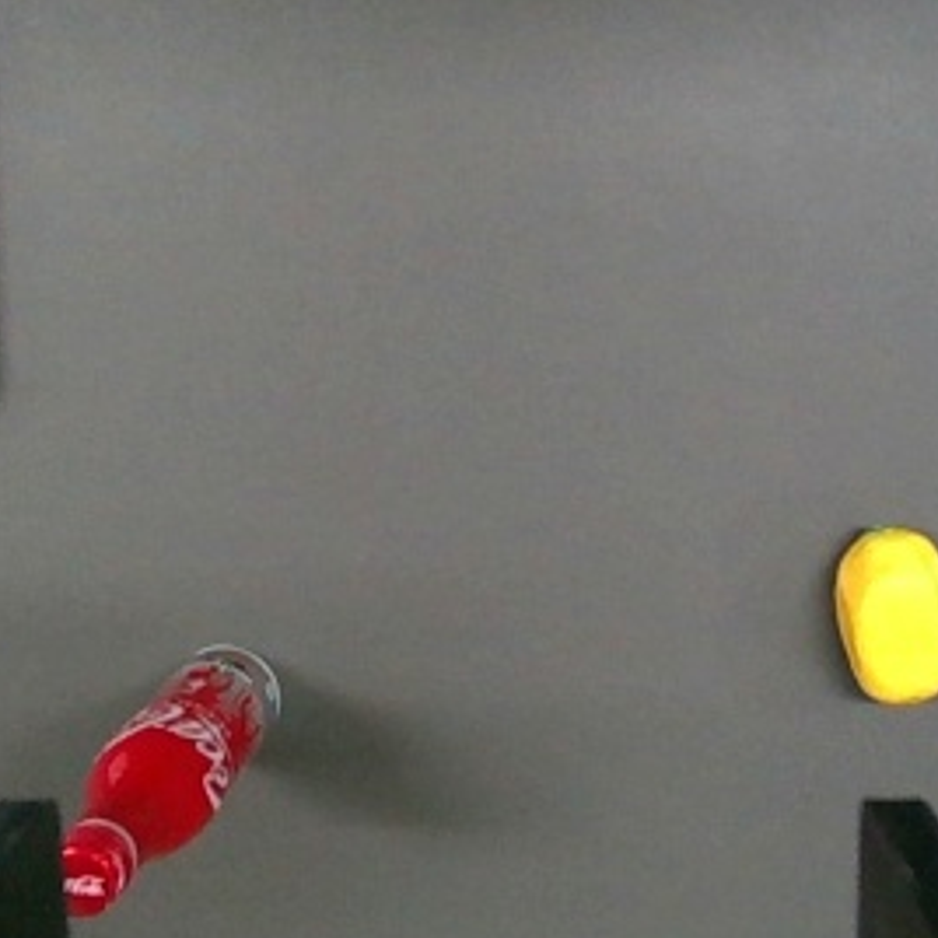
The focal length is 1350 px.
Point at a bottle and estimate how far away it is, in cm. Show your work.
Position in the image: (159, 778)
Edges: (117, 738), (203, 824)
Size in the image = √((203 - 117)² + (824 - 738)²) = 122 px
Physical size ≈ 4.9 cm
Depth = focal length · physical size / size in the image = 1350 · 4.9 / 122 = 54.2 cm
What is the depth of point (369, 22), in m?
0.615
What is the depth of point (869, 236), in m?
0.618
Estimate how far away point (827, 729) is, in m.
0.643
